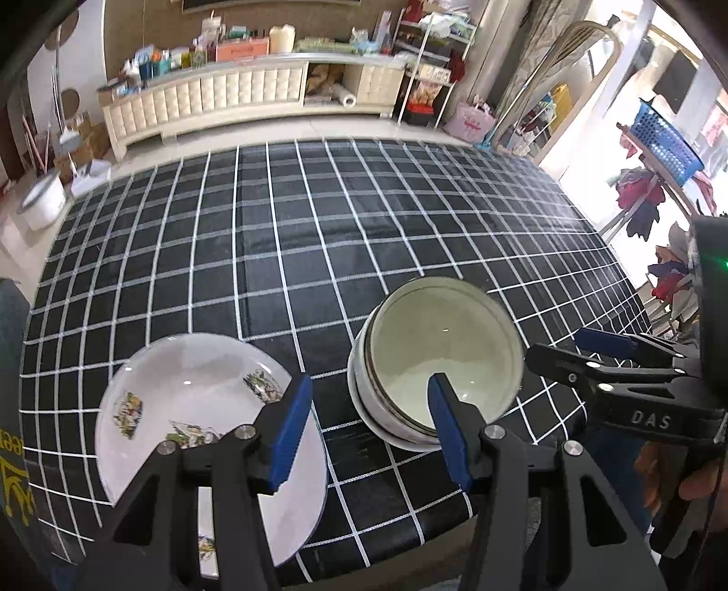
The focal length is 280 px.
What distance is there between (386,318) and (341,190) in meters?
0.24

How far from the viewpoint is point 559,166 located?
4.531 feet

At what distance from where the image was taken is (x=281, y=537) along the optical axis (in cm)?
13.0

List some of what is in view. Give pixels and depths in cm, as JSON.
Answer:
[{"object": "plate", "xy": [182, 382], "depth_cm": 17.0}]

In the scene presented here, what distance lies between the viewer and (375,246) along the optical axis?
306 mm

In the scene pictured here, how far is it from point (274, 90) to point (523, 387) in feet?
5.11

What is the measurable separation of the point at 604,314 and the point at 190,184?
681 millimetres

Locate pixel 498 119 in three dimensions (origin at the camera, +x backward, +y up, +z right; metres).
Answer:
(-1.441, 1.261, 0.890)

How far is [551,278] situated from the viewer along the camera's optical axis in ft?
1.16

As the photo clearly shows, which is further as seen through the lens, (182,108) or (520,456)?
(182,108)

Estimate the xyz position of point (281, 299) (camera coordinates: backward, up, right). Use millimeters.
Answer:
(-250, 5, -80)

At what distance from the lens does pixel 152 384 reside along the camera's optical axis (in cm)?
15.7

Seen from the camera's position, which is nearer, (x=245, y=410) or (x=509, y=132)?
(x=245, y=410)

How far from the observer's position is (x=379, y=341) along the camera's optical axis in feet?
0.53

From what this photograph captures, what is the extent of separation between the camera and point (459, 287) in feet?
0.58

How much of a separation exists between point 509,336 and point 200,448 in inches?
7.08

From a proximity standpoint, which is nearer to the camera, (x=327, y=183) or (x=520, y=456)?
(x=520, y=456)

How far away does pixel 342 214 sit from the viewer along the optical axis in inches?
12.69
